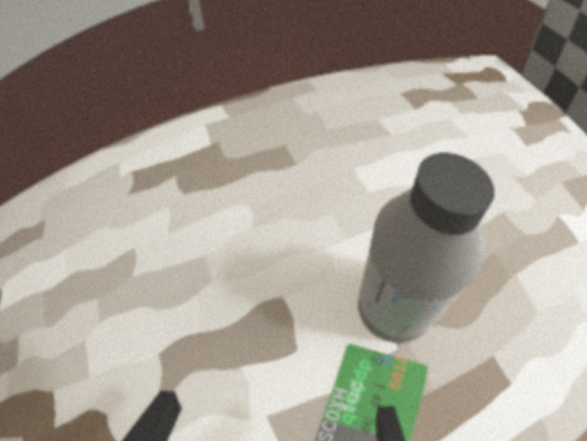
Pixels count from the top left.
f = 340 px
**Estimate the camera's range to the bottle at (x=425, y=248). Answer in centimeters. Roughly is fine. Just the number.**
12

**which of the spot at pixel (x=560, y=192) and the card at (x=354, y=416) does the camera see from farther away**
spot at pixel (x=560, y=192)

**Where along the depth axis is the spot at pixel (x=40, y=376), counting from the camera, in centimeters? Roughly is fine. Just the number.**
19

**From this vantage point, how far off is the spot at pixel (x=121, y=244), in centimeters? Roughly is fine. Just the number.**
26

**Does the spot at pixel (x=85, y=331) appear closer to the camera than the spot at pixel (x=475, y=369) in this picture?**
No.

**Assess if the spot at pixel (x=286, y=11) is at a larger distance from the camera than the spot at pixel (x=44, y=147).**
Yes.

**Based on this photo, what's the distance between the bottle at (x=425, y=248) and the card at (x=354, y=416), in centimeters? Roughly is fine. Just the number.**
11

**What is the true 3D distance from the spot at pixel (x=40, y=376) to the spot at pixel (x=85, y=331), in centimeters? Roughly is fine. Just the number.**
6

